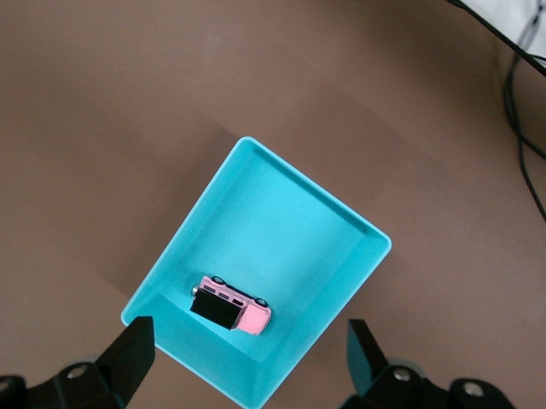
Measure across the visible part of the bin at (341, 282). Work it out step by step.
Physical size ≈ 24.2 cm
Edges: (181, 226), (326, 328)
Size in pixels = sqrt((326 - 181)^2 + (328 - 226)^2) = 177 px
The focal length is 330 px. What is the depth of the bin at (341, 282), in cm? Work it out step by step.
Distance from the camera = focal length * physical size / size in pixels = 330 * 24.2 / 177 = 45.1 cm
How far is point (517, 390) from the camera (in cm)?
54.2
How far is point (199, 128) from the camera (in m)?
0.524
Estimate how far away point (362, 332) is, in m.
0.131
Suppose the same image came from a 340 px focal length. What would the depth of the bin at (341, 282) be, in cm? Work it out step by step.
Distance from the camera = focal length * physical size / size in pixels = 340 * 24.2 / 177 = 46.5 cm
